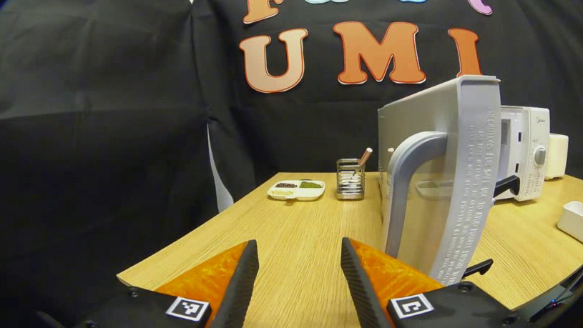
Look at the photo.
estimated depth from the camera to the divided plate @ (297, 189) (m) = 0.677
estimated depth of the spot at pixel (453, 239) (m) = 0.102
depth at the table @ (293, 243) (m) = 0.390
